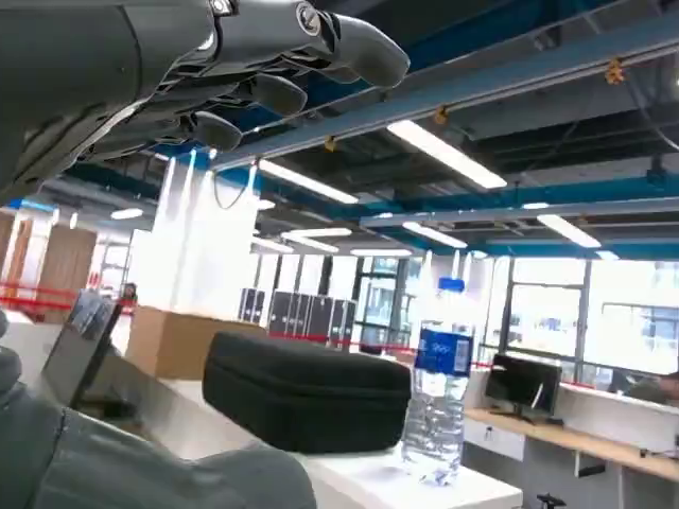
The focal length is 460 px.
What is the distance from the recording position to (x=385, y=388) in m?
0.568

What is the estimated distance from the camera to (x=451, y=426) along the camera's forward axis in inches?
19.64

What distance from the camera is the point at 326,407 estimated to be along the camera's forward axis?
527 millimetres

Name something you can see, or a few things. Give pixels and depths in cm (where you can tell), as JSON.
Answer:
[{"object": "water bottle", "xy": [435, 407]}, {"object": "black case", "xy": [306, 391], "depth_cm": 51.6}]

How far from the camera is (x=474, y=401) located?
7.804 feet

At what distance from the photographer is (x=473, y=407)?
2.364 metres

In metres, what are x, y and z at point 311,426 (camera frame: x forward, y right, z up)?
(0.523, -0.034, -0.199)

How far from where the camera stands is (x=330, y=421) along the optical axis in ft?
1.742

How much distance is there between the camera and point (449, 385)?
1.637 feet

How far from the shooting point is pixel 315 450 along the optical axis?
52.7cm
